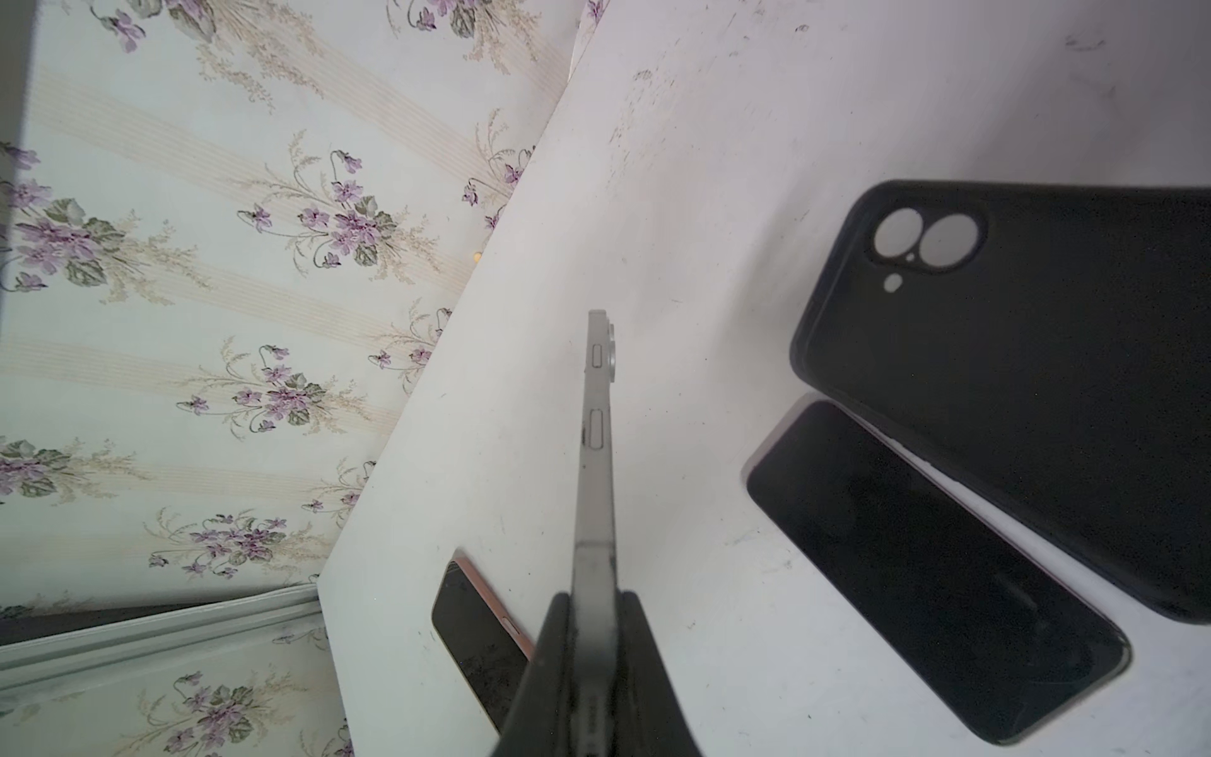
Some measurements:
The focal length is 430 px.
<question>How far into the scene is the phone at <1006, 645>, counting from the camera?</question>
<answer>Close to 18.5cm.</answer>
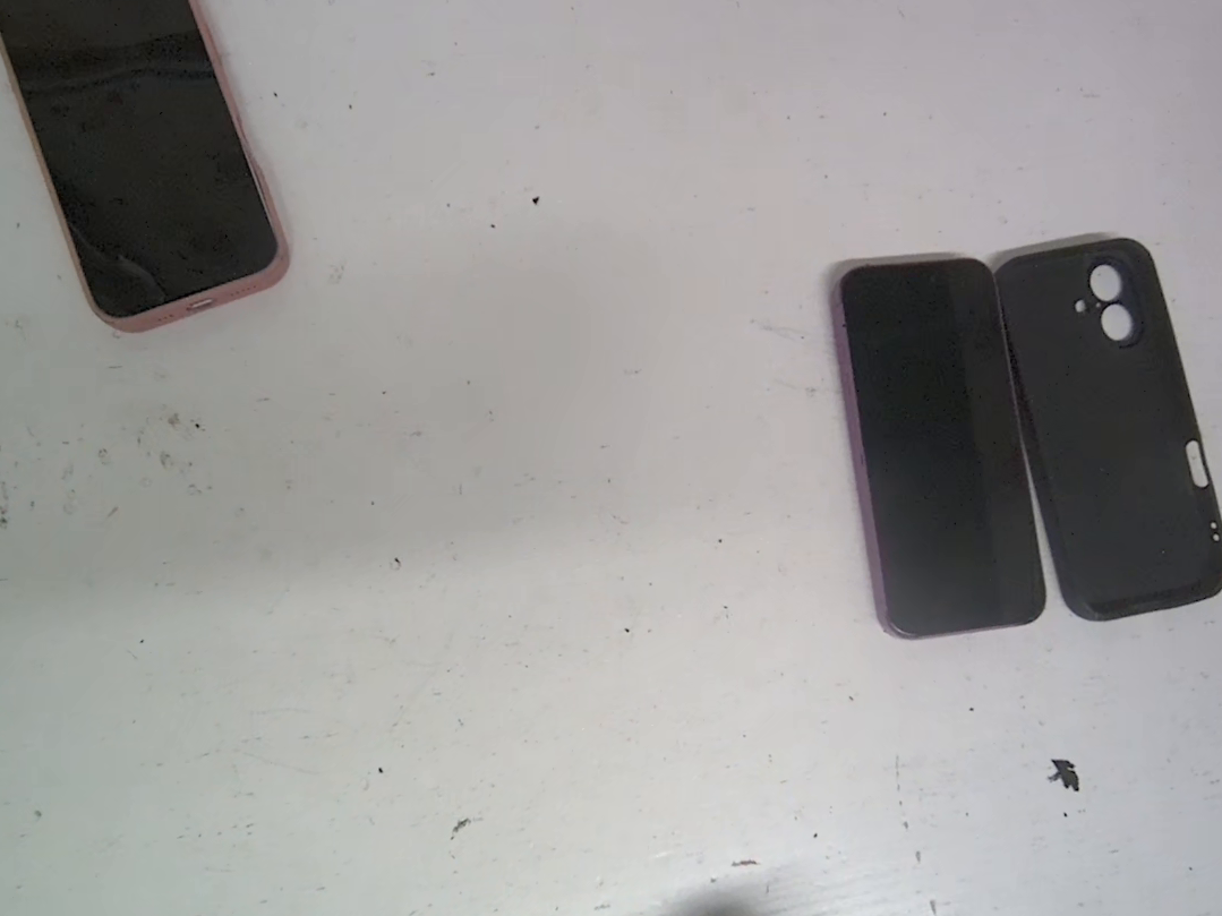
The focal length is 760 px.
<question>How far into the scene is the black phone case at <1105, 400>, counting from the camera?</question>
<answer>Close to 33.2cm.</answer>
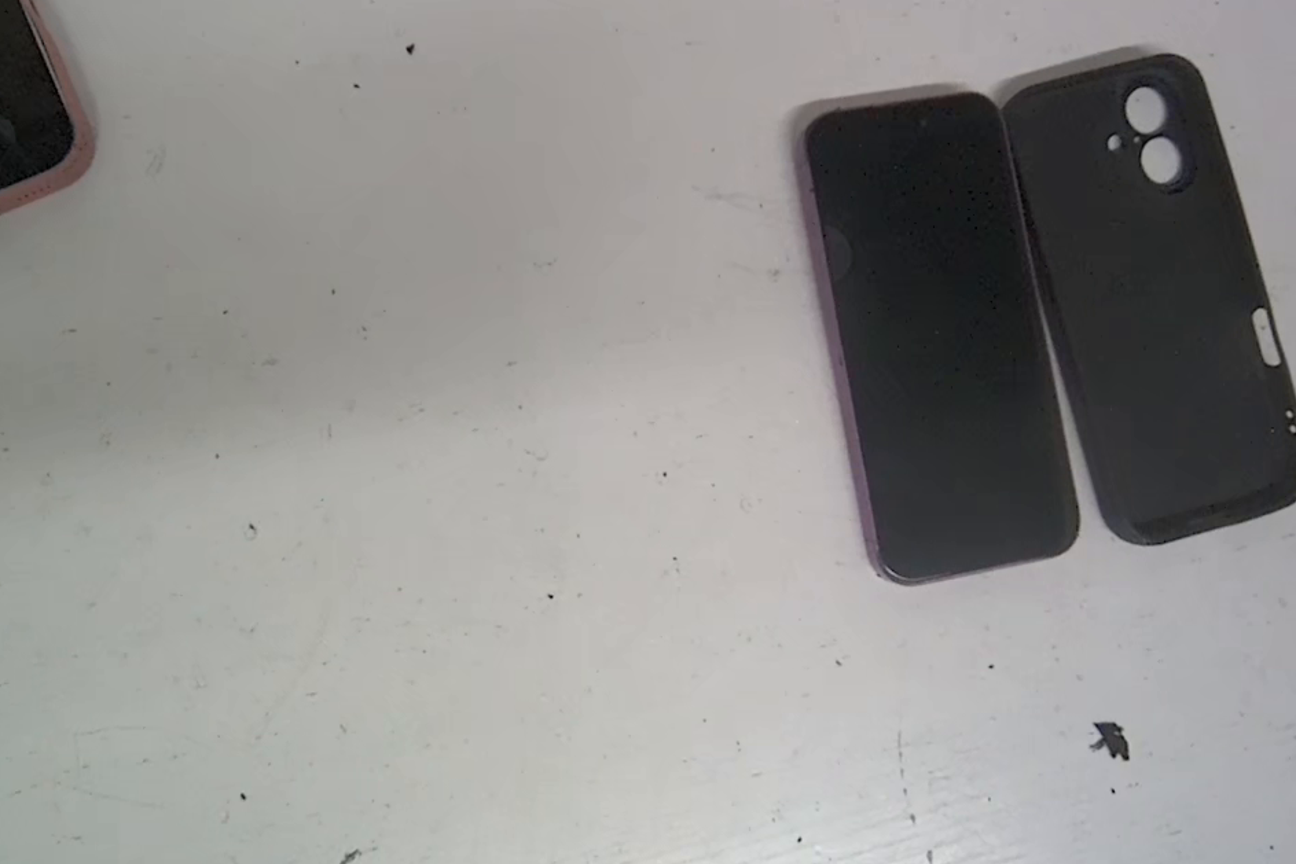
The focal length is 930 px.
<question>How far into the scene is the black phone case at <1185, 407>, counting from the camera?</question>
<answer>Close to 31.4cm.</answer>
